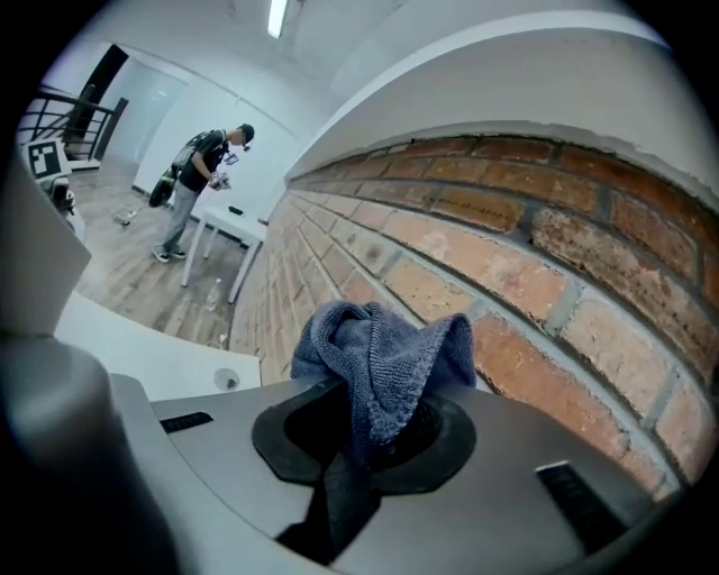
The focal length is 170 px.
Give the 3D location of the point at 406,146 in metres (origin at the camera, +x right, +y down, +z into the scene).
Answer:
(0.086, -0.315, 0.317)

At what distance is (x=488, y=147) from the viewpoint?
171mm

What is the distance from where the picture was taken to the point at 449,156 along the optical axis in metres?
0.216

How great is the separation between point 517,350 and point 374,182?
38.6cm

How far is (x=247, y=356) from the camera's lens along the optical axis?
41.5cm

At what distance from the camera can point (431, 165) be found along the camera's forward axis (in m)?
0.238

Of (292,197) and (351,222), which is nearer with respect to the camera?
(351,222)

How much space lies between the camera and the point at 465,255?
0.158m

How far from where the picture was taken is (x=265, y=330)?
1.569 ft

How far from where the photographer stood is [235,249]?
2.363 meters

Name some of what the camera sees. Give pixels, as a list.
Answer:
- person (203, 180)
- cloth (382, 359)

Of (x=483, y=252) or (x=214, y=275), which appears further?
(x=214, y=275)

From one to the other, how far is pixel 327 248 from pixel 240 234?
139.5 centimetres

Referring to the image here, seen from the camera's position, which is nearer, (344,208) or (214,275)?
(344,208)

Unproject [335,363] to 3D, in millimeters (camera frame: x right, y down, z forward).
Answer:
(-18, 44, 90)

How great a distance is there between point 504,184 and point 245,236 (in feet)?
5.609

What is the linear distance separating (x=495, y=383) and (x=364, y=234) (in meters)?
0.276

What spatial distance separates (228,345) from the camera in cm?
104.1
